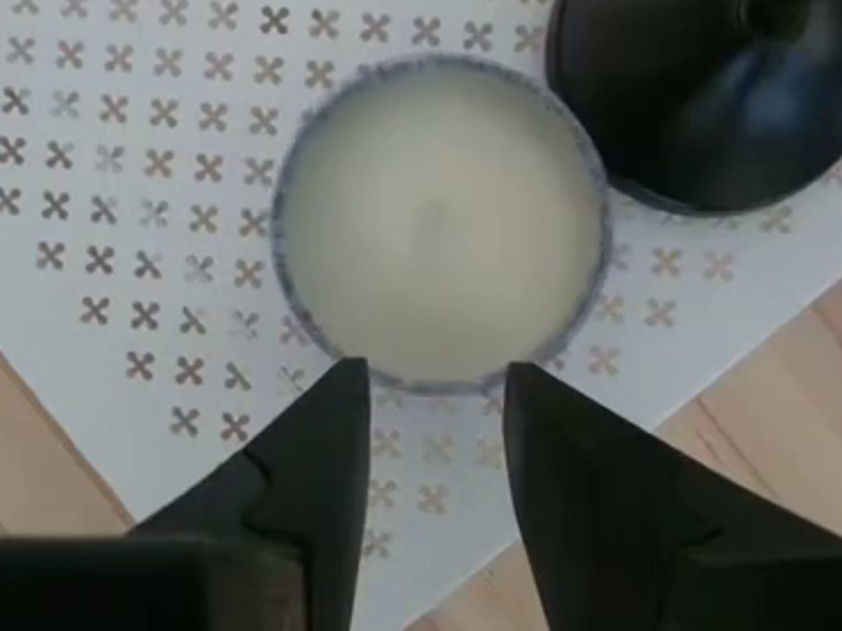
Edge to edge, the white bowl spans 2.3 inches.
